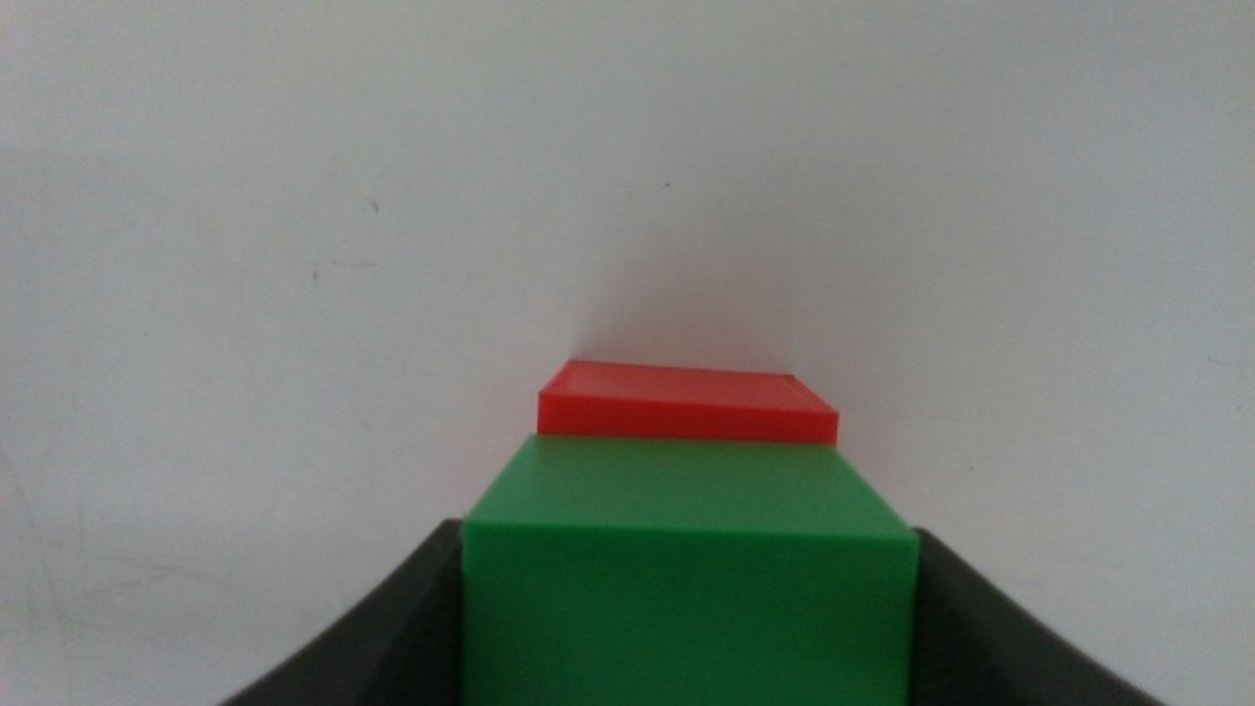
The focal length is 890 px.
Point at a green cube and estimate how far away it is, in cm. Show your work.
Position in the image: (691, 567)
Endpoints: (463, 570), (914, 570)
Apparent size = 914 - 463 = 451 px
Actual size ~ 5.2 cm
Depth = focal length * actual size / apparent size = 890 * 5.2 / 451 = 10.3 cm
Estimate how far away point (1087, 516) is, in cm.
19.6
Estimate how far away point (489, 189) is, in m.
0.187
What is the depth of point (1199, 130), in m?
0.187
